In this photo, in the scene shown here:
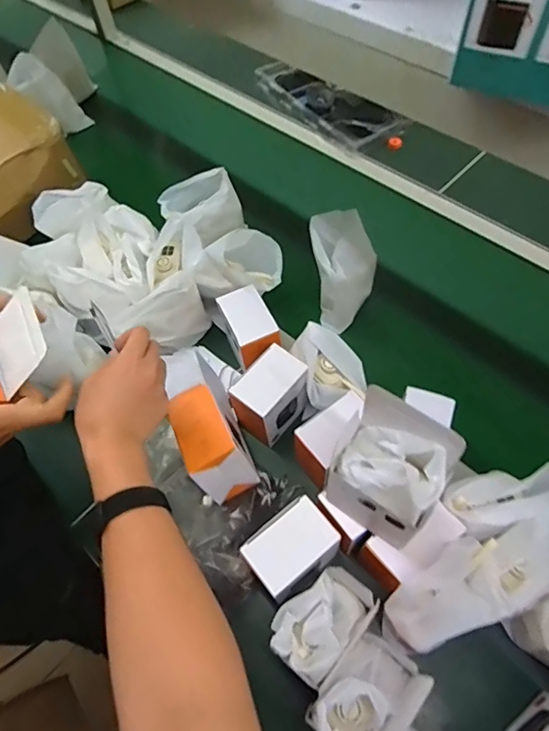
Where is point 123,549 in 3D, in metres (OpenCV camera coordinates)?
(-0.123, 0.149, 0.390)

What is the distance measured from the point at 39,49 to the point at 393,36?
1.080 m

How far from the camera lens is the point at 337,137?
1030 mm

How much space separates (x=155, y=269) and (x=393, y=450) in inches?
19.67

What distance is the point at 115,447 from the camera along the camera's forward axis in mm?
442

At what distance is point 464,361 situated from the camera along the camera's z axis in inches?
32.05

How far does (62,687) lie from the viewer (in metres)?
1.024

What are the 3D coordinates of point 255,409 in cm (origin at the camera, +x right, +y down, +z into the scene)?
(-2.5, 5.8, 62.3)

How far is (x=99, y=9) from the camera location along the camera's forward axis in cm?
126.1

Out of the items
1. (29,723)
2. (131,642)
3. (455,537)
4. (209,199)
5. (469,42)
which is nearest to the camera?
(469,42)

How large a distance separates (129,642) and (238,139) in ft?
3.621

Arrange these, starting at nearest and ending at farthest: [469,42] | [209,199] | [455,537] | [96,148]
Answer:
1. [469,42]
2. [455,537]
3. [209,199]
4. [96,148]

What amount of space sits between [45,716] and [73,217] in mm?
1003

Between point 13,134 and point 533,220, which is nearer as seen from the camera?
point 13,134

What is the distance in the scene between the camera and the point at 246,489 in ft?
2.065

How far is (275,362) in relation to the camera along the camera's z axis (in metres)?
0.639

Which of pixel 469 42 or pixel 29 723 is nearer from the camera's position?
pixel 469 42

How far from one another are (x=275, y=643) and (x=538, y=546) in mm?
299

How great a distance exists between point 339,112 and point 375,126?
11.2 cm

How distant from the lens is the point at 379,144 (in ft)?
3.377

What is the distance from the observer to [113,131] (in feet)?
3.984

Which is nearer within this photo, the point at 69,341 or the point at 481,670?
the point at 481,670

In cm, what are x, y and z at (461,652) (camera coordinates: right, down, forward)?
(22.1, 34.0, 56.9)
